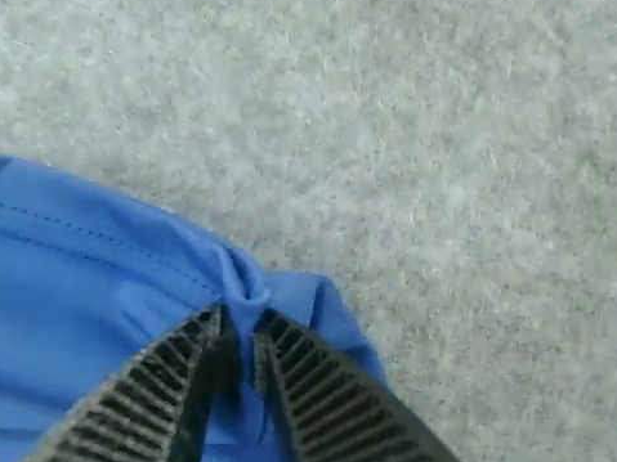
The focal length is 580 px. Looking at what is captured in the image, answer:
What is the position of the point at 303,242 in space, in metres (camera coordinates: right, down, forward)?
(-0.001, 0.003, 0.164)

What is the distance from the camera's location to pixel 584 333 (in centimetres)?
17.1

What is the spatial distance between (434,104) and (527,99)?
1.16 inches

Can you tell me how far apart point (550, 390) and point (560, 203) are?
54 millimetres

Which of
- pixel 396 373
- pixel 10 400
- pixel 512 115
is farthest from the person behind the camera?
pixel 512 115

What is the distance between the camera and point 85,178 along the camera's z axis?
0.158m

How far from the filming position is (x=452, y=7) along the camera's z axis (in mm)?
188

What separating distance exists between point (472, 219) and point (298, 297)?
60mm

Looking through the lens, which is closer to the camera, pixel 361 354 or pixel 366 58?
pixel 361 354

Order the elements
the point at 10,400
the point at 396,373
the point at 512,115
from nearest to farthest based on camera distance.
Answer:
the point at 10,400
the point at 396,373
the point at 512,115

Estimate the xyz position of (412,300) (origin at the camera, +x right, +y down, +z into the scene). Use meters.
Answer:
(0.029, 0.020, 0.165)

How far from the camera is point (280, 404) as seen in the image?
0.103 m

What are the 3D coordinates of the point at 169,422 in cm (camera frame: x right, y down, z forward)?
(-2.3, 3.1, 9.4)

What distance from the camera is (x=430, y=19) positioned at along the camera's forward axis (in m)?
0.186

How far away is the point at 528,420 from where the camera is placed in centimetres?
16.3

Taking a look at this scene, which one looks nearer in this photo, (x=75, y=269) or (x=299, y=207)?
(x=75, y=269)

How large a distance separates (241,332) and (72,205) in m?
0.054

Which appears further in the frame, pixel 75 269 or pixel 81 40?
pixel 81 40

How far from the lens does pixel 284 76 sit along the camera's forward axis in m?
0.174

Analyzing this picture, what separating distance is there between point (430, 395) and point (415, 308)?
2.4 cm

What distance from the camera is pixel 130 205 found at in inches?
5.66

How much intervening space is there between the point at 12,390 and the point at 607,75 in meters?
0.195

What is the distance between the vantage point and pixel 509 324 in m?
0.168
